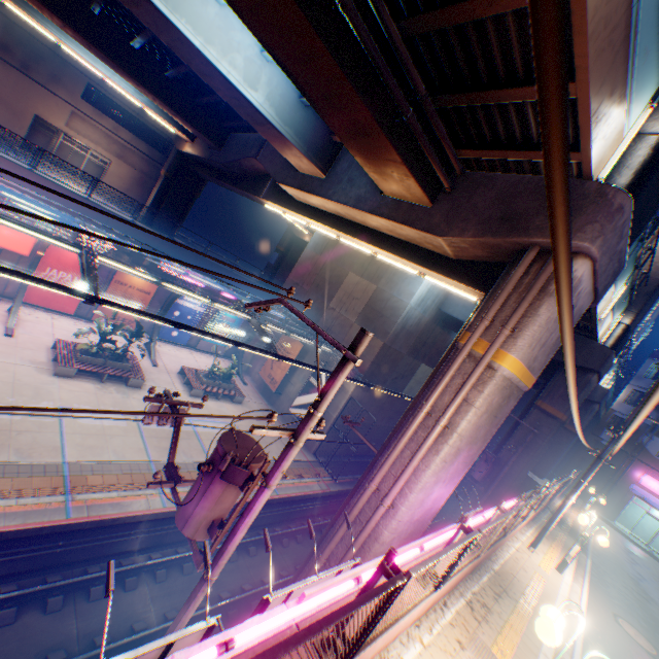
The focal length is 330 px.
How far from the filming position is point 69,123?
3158 centimetres

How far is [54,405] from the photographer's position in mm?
13719

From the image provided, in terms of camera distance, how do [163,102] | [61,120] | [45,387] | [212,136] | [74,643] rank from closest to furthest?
[74,643] → [45,387] → [163,102] → [212,136] → [61,120]

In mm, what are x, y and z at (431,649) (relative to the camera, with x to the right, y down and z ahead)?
(1705, 5322, 5484)

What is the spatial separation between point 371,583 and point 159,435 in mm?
15242

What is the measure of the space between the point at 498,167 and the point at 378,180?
3412mm

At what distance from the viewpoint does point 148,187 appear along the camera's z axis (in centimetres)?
3753

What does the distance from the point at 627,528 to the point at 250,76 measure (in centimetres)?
4411

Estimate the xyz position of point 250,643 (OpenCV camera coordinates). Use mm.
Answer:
(-908, 3613, 3797)

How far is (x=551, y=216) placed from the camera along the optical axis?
2.29 ft

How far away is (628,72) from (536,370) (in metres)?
6.80

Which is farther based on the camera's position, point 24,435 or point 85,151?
point 85,151

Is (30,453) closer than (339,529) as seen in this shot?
No

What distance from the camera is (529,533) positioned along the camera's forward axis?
1350 centimetres

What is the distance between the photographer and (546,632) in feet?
13.1

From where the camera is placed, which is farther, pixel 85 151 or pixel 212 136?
pixel 85 151

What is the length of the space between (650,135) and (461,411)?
7482 millimetres

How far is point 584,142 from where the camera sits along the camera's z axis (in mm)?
6617

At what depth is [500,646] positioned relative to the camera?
648 cm

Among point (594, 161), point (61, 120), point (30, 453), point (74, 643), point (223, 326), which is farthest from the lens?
point (61, 120)

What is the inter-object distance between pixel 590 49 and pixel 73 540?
17033mm

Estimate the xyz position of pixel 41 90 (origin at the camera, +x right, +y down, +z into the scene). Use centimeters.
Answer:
(-2567, -2135, 2939)

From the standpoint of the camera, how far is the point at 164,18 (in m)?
8.66
